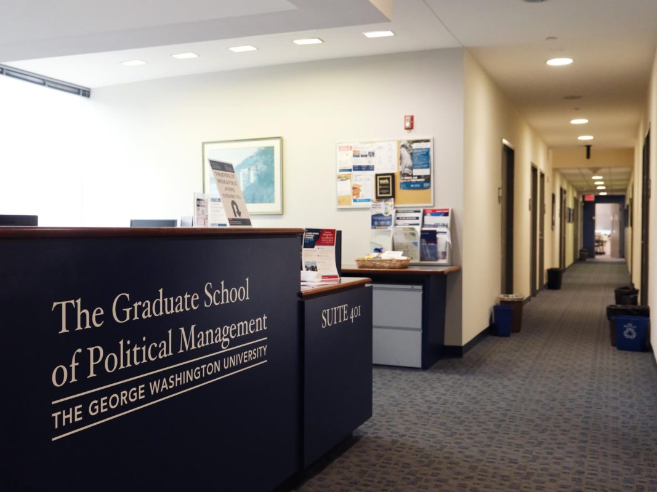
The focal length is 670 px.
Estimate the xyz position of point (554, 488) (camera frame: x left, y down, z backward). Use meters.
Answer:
(-1.02, 1.09, -3.04)

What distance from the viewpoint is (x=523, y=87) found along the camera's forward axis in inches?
302

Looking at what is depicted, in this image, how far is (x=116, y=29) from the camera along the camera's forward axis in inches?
182

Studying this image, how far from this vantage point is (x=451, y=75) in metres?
5.87

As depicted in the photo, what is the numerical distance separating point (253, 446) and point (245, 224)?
3.63 feet

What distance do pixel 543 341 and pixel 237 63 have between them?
4133 mm

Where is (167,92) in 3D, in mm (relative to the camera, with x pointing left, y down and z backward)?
(1672, -1598, -6988)

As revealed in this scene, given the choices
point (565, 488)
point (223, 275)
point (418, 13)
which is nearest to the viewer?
point (223, 275)

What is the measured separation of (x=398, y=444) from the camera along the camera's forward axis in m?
3.66

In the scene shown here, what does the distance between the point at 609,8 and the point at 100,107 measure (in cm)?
520

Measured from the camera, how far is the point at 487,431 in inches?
153

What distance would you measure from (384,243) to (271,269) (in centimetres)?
334

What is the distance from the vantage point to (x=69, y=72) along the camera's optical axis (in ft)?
22.0

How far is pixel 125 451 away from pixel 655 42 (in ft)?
18.2

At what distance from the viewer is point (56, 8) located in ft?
15.3

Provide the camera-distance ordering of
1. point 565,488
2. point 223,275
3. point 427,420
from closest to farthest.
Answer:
point 223,275 → point 565,488 → point 427,420

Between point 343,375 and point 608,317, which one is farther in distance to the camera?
point 608,317

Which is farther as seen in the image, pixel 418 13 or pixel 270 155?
pixel 270 155

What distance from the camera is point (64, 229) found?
1.79 m

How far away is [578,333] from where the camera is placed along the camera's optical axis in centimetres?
750

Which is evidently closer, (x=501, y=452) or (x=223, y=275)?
(x=223, y=275)

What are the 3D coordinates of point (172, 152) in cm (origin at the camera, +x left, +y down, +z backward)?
(163, -98, -702)

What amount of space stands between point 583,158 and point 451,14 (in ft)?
34.7
